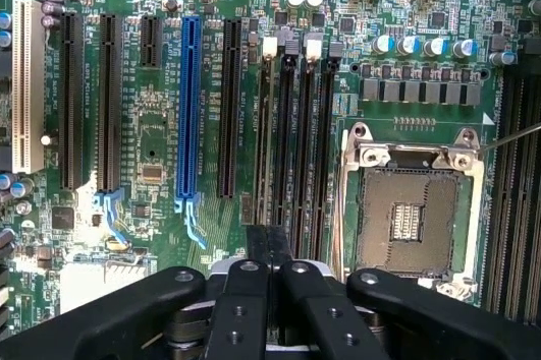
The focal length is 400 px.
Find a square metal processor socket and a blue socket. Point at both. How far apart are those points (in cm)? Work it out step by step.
Square metal processor socket: at (413, 211), depth ≈ 20.8 cm
Blue socket: at (187, 120), depth ≈ 20.2 cm
Gap in the image plane ≈ 12.6 cm
Depth gap = 20.8 - 20.2 = 0.6 cm
Distance = √(gap in the image plane² + depth gap²) = √(12.6² + 0.6²) = 12.6 cm
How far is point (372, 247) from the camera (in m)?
0.210
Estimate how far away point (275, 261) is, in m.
0.123
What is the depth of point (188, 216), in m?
0.199
